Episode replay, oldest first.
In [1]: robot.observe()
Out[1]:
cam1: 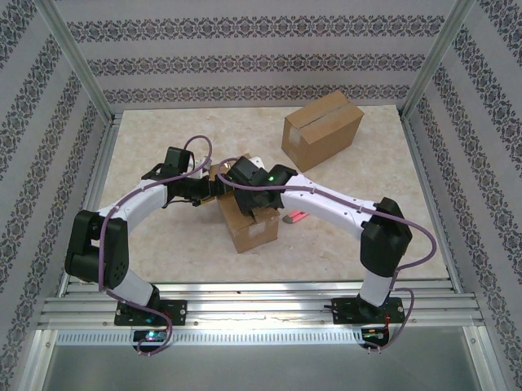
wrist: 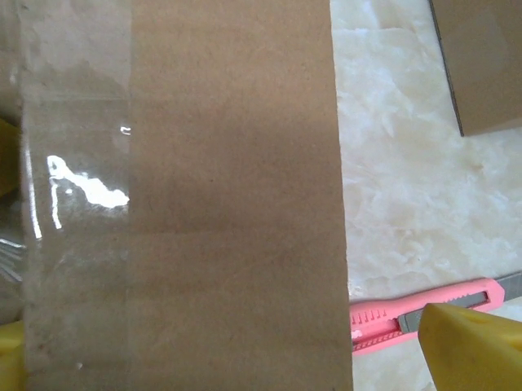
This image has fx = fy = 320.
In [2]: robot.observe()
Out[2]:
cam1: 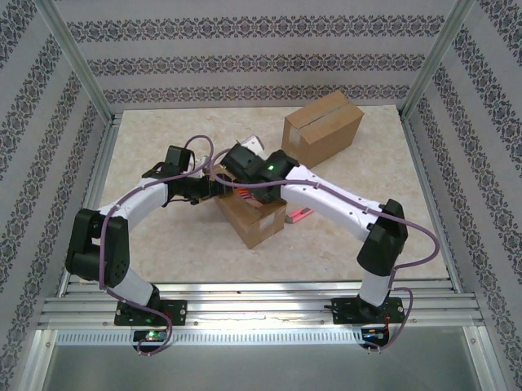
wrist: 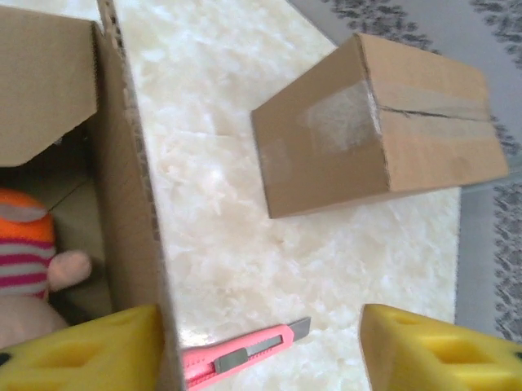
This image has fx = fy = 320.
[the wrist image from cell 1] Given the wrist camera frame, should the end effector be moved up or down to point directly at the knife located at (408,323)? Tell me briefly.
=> Move the hand down.
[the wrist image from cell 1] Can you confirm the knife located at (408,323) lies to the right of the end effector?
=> yes
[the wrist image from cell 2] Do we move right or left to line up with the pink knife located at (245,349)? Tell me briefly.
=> Looks like left.
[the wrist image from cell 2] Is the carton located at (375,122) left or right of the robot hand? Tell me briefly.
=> The answer is right.
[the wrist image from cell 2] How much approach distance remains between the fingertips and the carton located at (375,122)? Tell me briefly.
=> 18.1 centimeters forward.
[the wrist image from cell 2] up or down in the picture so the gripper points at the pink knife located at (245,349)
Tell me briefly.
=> The answer is down.
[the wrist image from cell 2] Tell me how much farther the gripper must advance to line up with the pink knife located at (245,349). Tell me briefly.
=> The pink knife located at (245,349) is 15.1 centimeters ahead.
